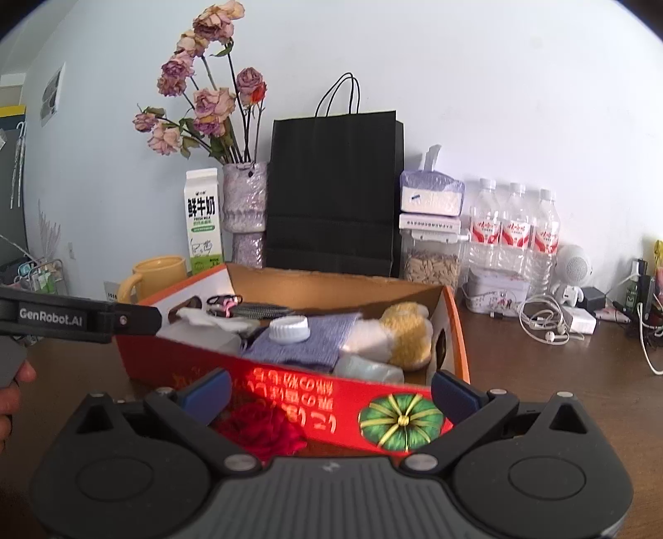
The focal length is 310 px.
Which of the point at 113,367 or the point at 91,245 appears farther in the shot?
the point at 91,245

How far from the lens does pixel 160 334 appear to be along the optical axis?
0.959ft

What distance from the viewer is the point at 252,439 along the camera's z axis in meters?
0.181

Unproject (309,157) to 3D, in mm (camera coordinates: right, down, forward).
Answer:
(-43, -263, 532)

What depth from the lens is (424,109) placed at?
0.515 m

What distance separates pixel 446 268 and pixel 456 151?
247mm

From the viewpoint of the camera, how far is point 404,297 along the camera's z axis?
39.8cm

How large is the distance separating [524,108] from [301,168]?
18.67 inches

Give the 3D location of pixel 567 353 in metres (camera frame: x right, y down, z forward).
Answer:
(0.335, 0.077, 0.342)

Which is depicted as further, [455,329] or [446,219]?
[446,219]

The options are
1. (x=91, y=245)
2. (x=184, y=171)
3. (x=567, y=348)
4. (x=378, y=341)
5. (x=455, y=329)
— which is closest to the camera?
(x=455, y=329)

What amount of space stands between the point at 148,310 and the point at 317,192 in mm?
434

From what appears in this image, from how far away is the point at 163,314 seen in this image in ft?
1.080

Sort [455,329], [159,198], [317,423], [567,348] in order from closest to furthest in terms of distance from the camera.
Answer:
[317,423] < [455,329] < [567,348] < [159,198]

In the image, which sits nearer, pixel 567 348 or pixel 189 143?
pixel 567 348

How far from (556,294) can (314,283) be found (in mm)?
478

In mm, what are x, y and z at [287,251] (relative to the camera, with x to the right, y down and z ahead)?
(-88, -95, 602)

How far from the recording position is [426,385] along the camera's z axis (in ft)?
0.958

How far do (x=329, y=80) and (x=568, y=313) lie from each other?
66.3 centimetres

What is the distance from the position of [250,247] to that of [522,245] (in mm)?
549

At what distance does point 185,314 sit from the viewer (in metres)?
0.318

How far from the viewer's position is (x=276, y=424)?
7.80 inches

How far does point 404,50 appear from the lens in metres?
0.478
